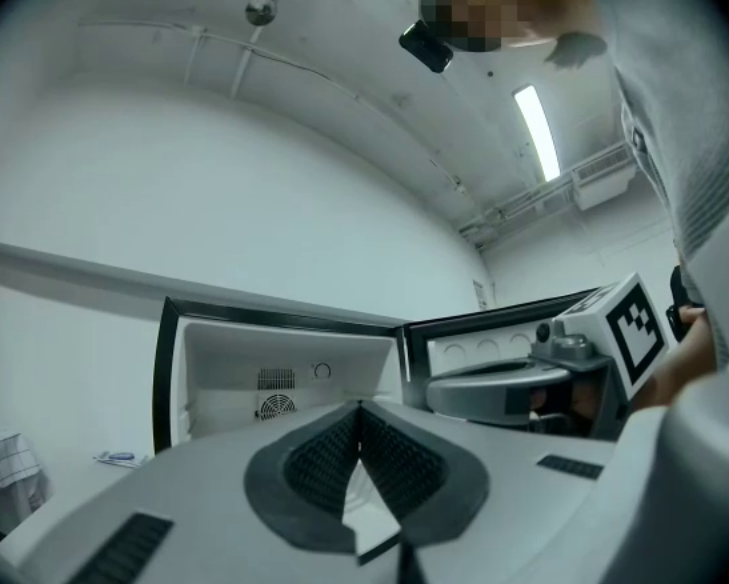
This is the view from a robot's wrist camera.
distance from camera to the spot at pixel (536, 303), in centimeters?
30.2 cm
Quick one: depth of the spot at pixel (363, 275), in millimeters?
1306 mm
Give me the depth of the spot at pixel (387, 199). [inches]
73.3 in
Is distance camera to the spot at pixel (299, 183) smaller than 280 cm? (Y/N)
Y
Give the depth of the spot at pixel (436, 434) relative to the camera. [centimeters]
6.5 cm
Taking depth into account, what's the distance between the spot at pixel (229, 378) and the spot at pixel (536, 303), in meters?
0.618 m
